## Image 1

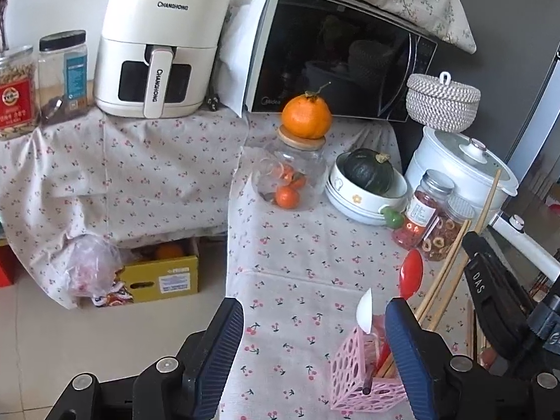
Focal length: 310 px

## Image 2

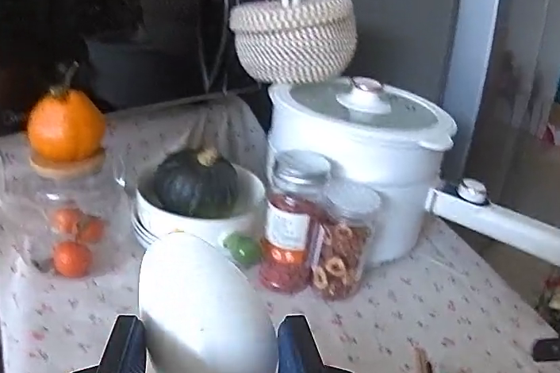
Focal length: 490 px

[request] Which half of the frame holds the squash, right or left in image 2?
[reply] left
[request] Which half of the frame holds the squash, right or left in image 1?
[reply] right
